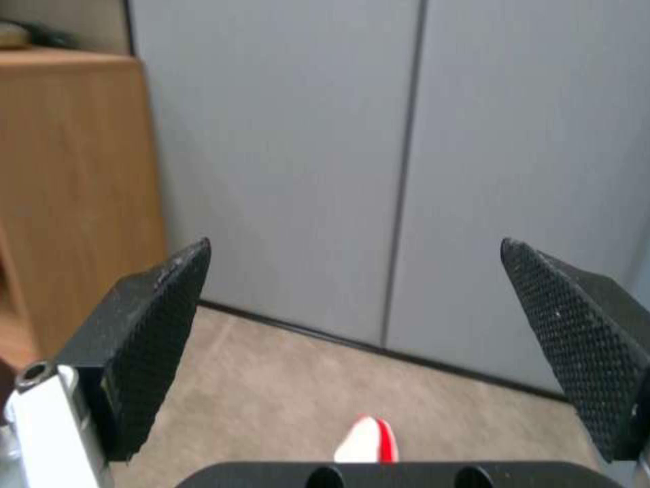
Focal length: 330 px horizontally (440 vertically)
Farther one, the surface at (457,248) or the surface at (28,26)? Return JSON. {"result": "surface at (28,26)"}
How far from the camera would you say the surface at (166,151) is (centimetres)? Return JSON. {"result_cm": 72.8}
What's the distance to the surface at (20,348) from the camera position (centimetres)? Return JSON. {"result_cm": 60.5}
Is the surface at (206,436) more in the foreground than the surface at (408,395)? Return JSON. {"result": true}
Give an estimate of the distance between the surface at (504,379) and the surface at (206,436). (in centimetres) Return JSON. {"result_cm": 58.0}
